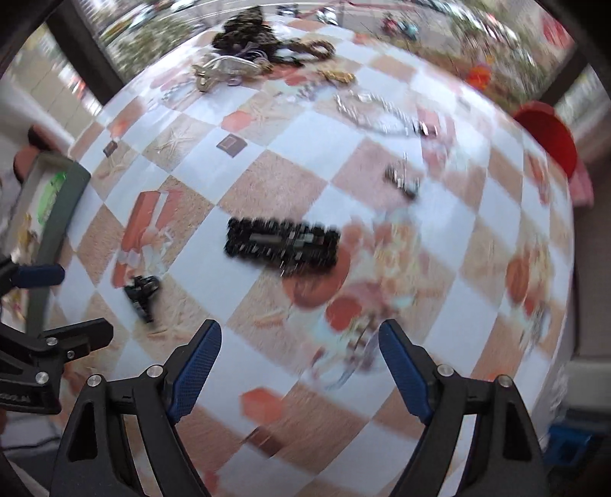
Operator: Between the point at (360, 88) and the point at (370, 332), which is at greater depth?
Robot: The point at (360, 88)
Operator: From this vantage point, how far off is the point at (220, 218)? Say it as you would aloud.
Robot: Seven inches
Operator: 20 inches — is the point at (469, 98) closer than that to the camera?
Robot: Yes
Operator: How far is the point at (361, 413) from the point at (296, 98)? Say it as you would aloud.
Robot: Eleven inches
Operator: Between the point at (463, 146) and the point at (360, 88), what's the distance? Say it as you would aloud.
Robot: Five inches
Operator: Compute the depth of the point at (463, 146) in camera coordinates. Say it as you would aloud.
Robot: Eight inches
